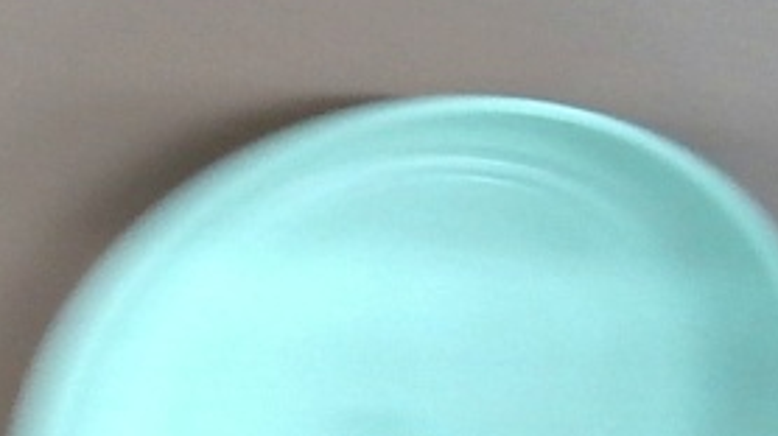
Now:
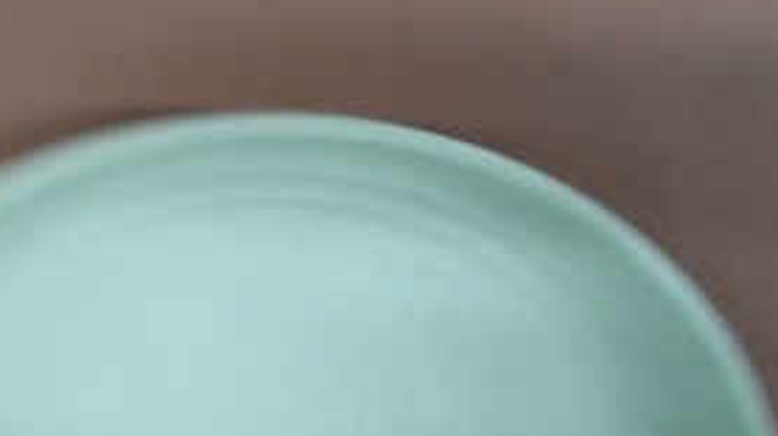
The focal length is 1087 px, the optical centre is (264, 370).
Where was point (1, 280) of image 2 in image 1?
[253, 228]
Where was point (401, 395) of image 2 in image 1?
[540, 326]
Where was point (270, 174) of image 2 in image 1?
[465, 148]
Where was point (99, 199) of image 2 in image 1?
[337, 164]
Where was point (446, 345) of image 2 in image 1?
[577, 286]
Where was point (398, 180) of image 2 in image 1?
[560, 153]
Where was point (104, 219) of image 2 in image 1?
[336, 180]
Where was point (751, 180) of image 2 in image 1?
out of view
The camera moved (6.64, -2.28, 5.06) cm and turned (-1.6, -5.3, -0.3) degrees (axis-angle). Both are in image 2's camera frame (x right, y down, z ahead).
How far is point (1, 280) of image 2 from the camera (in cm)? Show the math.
Same point in image 1: (253, 228)
Lens distortion: small
With the camera's turn undone = (253, 228) rotated by (1.6, 5.3, 0.3) degrees = (355, 197)
Shift in x = 355 − 1 = 354 px
Pixels from centre = 355 − 264 = 91 px
Depth = (focal length × move right − pixels from centre × move ahead) / shift = (1087 × 6.64 − 91 × 5.06) / 354 = (7217.68 − 460.46) / 354 = 6757.22 / 354 = 19.1 cm
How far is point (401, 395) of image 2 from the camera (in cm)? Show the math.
Same point in image 1: (540, 326)
Lens distortion: small
With the camera's turn undone = (540, 326) rotated by (1.6, 5.3, 0.3) degrees = (651, 296)
Shift in x = 651 − 401 = 250 px
Pixels from centre = 651 − 264 = 387 px
Depth = (focal length × move right − pixels from centre × move ahead) / shift = (1087 × 6.64 − 387 × 5.06) / 250 = (7217.68 − 1958.22) / 250 = 5259.46 / 250 = 21.0 cm
